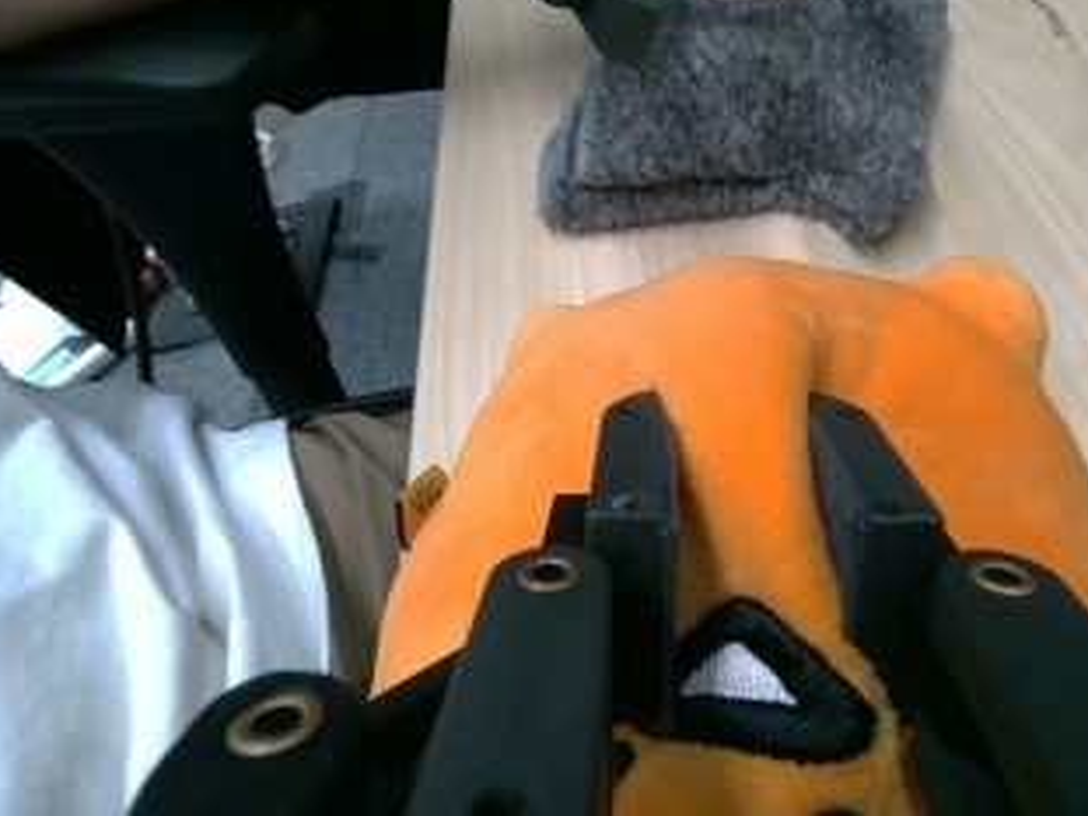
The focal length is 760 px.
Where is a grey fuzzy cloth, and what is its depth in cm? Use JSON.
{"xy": [771, 113], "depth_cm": 25.7}
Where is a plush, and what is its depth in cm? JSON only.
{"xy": [750, 334], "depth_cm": 10.4}
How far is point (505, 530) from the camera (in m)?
0.096
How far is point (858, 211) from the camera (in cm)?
23.8
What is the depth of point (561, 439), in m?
0.108
